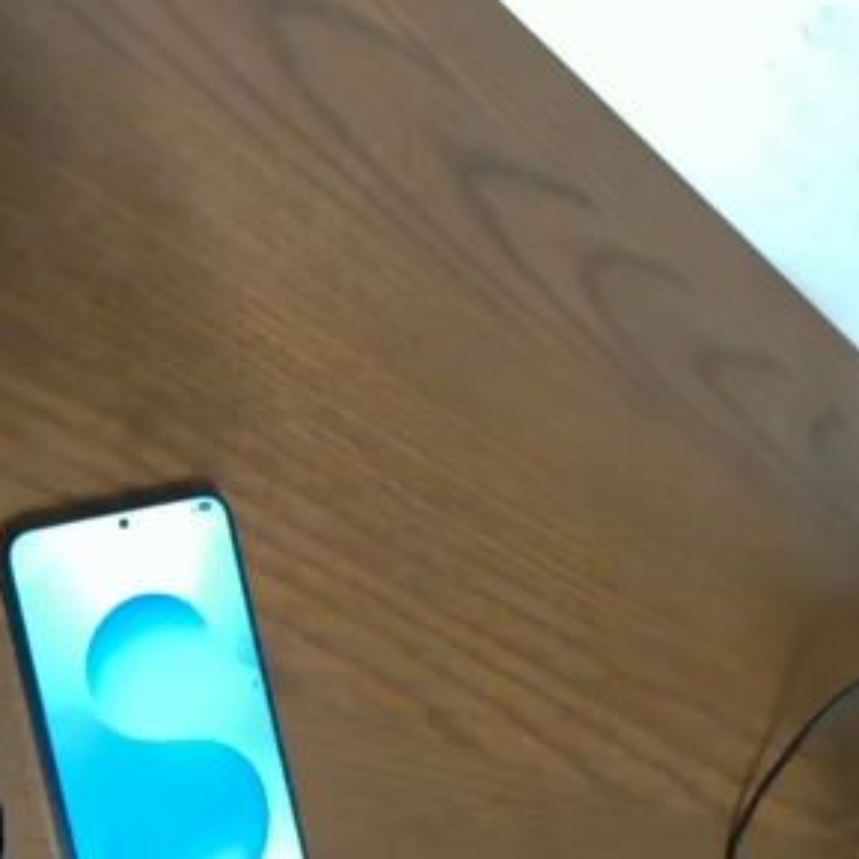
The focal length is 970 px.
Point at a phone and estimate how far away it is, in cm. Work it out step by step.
Location: (120, 569)
Opposite edges: (48, 782), (277, 732)
Apparent size = √((277 − 48)² + (782 − 732)²) = 234 px
Actual size ≈ 7.3 cm
Distance from the camera = focal length × actual size / apparent size = 970 × 7.3 / 234 = 30.3 cm
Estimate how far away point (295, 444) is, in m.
0.35
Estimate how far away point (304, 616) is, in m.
0.35
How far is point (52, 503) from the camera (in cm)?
29.2
